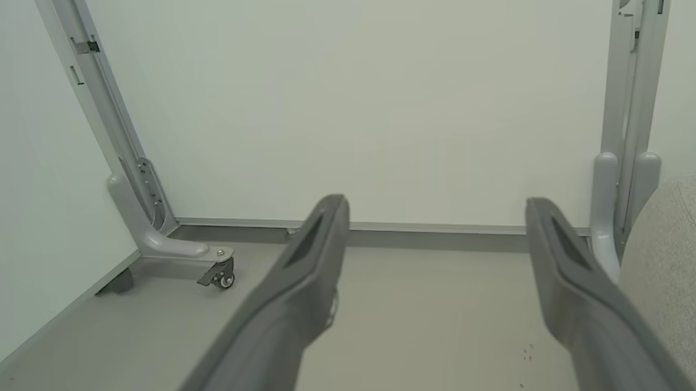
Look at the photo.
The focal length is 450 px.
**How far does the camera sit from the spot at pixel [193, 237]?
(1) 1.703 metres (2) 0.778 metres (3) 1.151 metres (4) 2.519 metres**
3

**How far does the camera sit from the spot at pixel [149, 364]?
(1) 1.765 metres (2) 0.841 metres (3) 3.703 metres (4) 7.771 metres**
2

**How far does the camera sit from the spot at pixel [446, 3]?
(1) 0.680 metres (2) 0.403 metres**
1

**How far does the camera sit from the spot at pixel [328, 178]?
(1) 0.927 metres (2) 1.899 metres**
1

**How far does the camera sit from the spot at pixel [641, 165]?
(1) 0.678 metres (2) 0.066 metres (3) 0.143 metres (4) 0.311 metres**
1

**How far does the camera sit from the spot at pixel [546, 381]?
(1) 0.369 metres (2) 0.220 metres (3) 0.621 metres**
3

